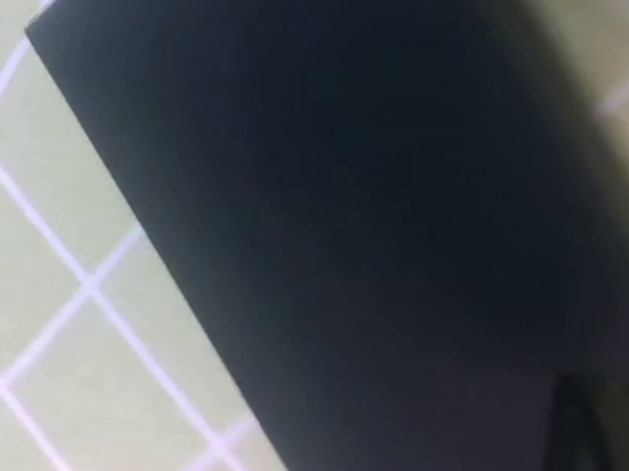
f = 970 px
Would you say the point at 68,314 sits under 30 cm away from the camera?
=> yes
